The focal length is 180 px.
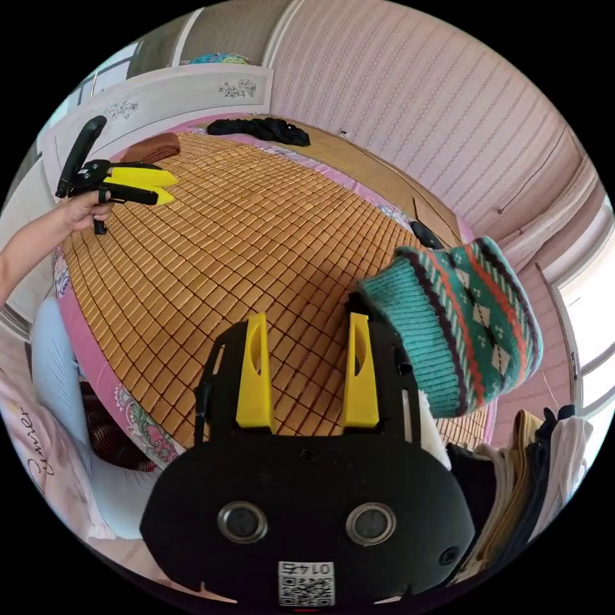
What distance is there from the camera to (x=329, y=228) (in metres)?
0.428

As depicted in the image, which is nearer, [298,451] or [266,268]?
[298,451]

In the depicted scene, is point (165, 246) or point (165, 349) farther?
point (165, 246)

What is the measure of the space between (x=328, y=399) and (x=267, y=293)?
0.202 m

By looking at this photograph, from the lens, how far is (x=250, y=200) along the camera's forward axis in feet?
1.306

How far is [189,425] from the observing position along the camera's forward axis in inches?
7.49

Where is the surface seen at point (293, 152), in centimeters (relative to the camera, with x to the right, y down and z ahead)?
(-6.8, -75.4, 63.6)

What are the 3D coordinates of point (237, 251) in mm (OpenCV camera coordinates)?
(-139, -124, 327)

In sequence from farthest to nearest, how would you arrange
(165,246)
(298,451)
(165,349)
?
(165,246) > (165,349) > (298,451)

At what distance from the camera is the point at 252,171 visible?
46.6cm

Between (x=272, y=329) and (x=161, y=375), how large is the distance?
0.620ft

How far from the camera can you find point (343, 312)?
334 millimetres

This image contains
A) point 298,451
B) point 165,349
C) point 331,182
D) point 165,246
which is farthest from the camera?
point 331,182

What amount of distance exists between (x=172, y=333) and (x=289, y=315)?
19.3 centimetres

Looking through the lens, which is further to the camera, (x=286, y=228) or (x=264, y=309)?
(x=286, y=228)

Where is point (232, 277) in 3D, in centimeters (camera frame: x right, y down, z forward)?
(-13.5, -6.5, 29.8)

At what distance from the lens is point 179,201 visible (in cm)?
33.9

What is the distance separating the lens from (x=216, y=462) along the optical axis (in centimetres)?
3.9

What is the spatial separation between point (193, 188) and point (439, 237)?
3.233 feet

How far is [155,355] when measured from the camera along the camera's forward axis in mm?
209

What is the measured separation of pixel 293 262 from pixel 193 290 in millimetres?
194

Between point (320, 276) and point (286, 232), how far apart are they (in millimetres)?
135

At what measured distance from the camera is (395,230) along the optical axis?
1.770 feet
